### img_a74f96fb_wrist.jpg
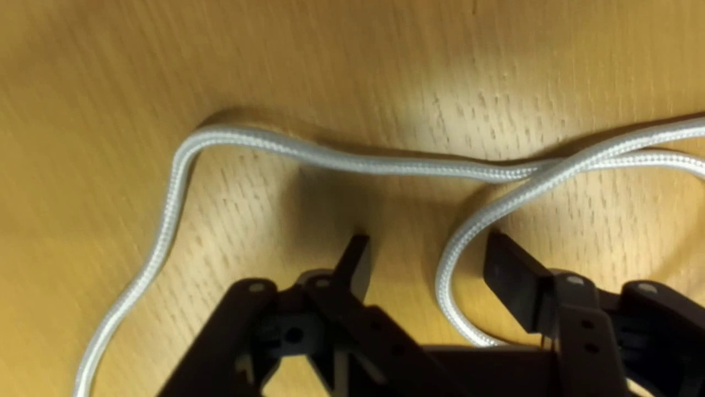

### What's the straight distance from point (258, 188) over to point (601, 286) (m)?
Around 0.150 m, point to point.

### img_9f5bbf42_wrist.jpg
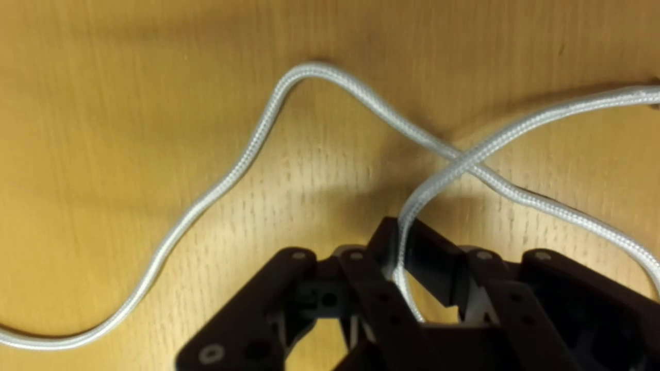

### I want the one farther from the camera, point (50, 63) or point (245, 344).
Point (50, 63) lies farther out.

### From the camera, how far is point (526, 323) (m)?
I'd estimate 0.088 m.

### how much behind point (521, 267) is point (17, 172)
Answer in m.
Just about 0.081 m.

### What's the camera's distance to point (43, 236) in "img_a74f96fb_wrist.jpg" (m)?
Point (43, 236) in "img_a74f96fb_wrist.jpg" sits about 0.155 m away.

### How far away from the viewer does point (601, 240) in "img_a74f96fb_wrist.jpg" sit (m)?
Roughly 0.167 m from the viewpoint.

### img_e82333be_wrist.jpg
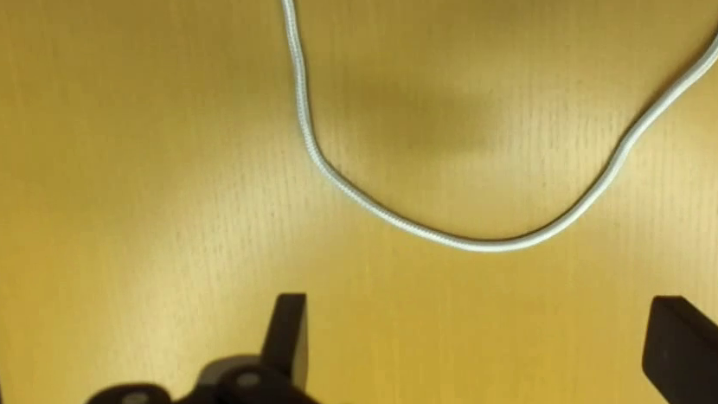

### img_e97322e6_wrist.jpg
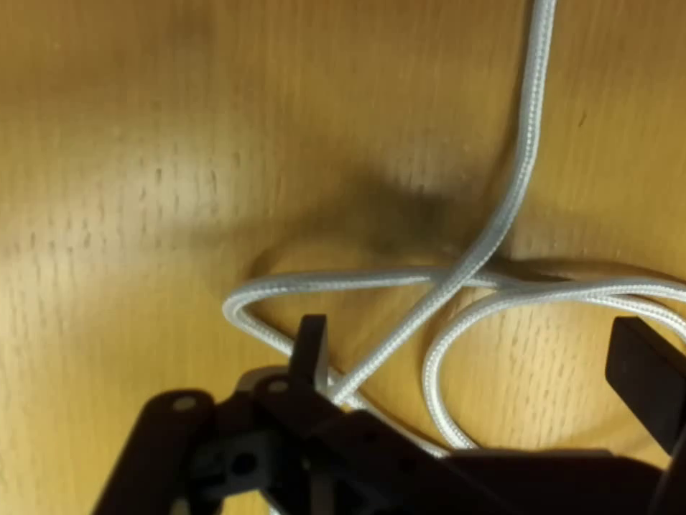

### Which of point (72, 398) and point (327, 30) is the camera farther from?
The farther one is point (72, 398).

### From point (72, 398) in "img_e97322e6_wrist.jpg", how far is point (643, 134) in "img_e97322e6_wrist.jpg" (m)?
I get 0.223 m.

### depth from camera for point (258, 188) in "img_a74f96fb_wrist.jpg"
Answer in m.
The depth is 0.153 m.

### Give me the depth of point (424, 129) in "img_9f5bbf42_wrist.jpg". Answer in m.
I'd estimate 0.174 m.

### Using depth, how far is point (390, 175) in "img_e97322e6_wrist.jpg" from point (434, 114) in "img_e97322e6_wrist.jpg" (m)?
Best guess: 0.025 m.

